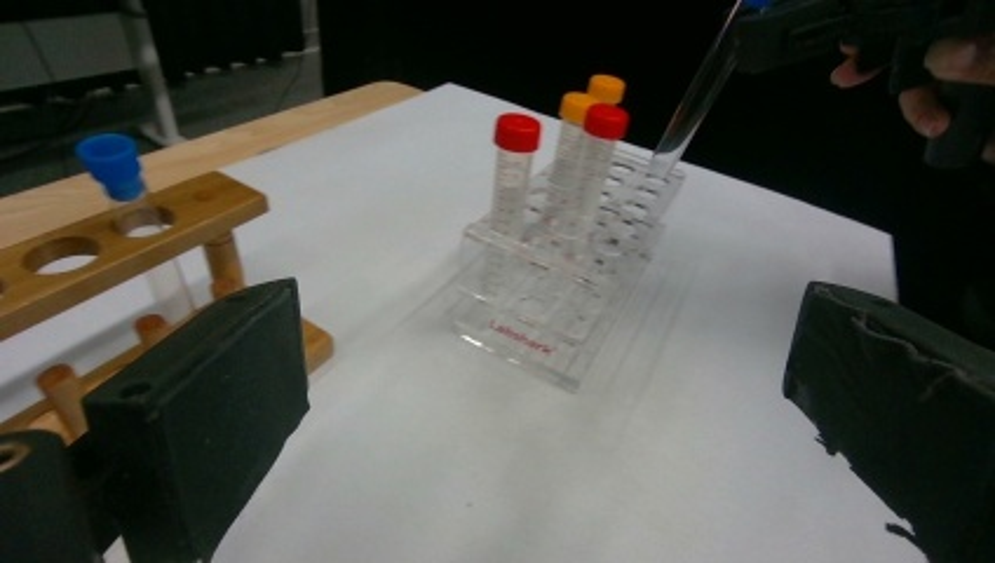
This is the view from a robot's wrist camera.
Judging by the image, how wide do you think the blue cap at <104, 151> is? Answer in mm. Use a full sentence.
The blue cap at <104, 151> measures 15 millimeters across.
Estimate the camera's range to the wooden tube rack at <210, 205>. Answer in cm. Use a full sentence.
The z-distance from the camera to the wooden tube rack at <210, 205> is 21.8 centimeters.
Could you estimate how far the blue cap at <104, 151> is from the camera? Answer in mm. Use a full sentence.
The z-distance from the camera to the blue cap at <104, 151> is 174 millimeters.
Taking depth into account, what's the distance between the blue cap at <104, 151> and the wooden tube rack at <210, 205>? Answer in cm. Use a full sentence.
Going straight from the blue cap at <104, 151> to the wooden tube rack at <210, 205> covers 4.7 centimeters.
